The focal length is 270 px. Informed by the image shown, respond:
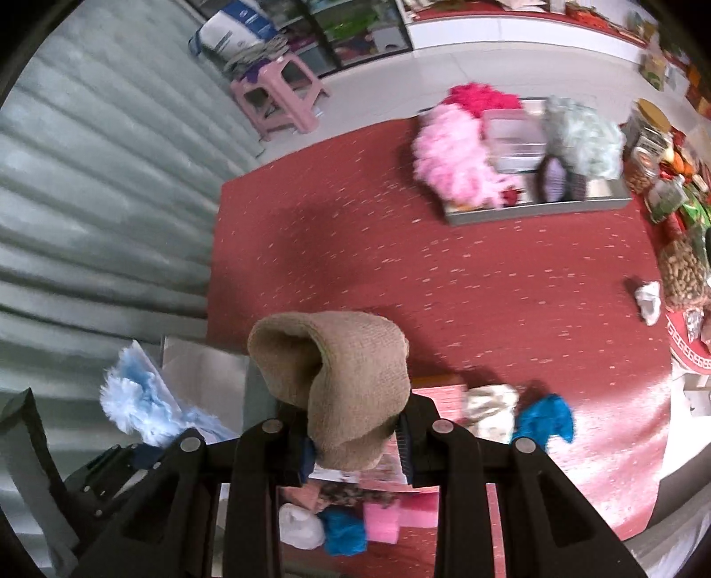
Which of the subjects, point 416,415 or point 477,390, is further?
point 477,390

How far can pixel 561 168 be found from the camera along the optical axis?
23.2cm

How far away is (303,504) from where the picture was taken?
269mm

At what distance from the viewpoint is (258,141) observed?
120.4cm

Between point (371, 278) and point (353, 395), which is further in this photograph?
point (371, 278)

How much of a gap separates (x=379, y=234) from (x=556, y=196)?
0.779 feet

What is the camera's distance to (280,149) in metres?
1.220

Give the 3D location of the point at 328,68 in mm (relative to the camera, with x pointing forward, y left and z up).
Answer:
(1124, 161, 1314)

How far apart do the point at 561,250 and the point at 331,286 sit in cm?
30.6

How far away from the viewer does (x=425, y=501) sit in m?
0.233

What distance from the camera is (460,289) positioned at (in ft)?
1.002

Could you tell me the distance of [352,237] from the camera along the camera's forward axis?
37.0 cm

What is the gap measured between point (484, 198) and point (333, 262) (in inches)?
8.37

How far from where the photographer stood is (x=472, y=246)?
30.9 centimetres

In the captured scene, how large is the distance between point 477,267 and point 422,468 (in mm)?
284

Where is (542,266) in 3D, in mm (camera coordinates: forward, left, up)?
(273, -222, 43)

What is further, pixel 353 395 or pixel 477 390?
pixel 477 390

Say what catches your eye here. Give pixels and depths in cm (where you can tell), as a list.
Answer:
- grey tray (533, 209): 26.7 cm
- tan knitted sock (342, 378): 6.9 cm
- pink duster (458, 156): 25.2 cm
- crumpled white scrap (649, 300)
